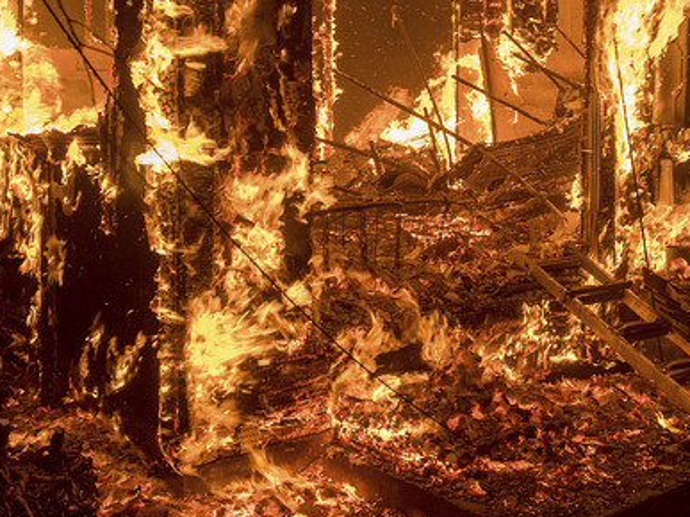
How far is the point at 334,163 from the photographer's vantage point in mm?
15808

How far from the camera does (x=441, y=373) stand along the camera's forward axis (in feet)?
25.2

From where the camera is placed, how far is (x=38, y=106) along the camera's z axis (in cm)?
1961

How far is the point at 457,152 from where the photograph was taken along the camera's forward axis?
54.6ft

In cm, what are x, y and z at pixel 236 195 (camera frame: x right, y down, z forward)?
(-75, -46, 644)

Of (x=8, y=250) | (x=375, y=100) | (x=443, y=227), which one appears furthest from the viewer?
(x=375, y=100)

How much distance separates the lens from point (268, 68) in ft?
21.1

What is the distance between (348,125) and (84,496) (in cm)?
1613

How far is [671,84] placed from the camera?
30.8 feet

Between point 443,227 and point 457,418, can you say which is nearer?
point 457,418

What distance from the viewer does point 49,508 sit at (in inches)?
234

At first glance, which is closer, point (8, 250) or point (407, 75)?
point (8, 250)

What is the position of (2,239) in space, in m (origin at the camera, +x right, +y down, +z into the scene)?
(-3.37, -0.23, 9.33)

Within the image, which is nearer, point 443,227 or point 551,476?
point 551,476

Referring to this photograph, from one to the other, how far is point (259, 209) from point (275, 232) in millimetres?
215

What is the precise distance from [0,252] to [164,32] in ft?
11.5

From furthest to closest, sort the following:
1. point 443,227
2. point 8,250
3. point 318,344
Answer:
point 443,227
point 8,250
point 318,344

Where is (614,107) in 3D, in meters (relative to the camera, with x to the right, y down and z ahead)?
(2.91, -1.63, 9.52)

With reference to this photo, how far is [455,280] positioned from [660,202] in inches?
110

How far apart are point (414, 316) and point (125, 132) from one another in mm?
2914

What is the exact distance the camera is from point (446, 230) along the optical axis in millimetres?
11161

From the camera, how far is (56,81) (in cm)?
2019

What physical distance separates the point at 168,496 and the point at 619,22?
21.9 ft
